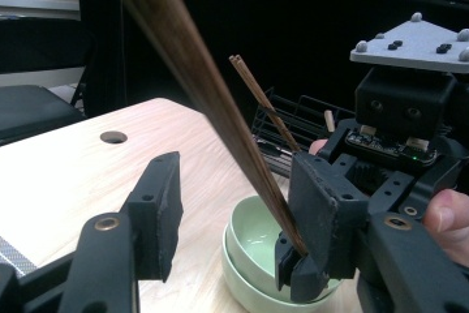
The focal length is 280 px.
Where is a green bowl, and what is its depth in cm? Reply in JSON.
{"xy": [253, 230], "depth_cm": 32.6}
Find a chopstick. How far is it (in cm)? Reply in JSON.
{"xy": [236, 60], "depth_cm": 39.6}
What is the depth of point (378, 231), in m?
0.064
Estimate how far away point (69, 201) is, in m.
0.370
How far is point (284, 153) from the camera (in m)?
0.559
